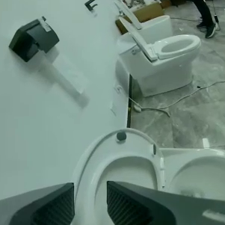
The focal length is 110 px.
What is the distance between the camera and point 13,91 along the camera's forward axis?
303 millimetres

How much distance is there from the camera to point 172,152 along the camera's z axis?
467mm

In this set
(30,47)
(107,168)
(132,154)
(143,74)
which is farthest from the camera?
(143,74)

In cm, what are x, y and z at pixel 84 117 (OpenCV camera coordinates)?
(-15.0, 2.7, 60.8)

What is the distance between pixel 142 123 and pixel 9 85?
1.081m

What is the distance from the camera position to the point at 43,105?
0.402 m

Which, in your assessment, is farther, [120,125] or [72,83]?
[120,125]

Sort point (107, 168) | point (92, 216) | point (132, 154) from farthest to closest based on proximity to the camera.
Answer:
point (132, 154) → point (107, 168) → point (92, 216)

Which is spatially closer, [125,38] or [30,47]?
[30,47]

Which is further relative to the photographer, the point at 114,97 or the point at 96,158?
the point at 114,97

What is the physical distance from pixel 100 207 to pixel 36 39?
538mm

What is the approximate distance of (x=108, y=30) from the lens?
4.351 feet

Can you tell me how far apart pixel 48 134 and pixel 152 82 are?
1.088m

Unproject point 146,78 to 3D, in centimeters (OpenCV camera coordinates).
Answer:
(34.1, -33.1, 113.0)

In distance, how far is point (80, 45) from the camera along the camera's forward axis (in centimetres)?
72.3

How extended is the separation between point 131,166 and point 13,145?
373mm

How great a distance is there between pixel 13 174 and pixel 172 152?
24.54 inches

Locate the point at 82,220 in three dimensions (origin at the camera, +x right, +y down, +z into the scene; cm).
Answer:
(-3.9, 17.4, 12.8)

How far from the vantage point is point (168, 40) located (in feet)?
3.405

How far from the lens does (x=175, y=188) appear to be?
1.415ft

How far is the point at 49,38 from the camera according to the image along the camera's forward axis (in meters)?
0.374

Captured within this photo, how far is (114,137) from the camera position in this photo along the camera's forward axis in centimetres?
26.4

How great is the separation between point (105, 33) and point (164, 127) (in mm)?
1169
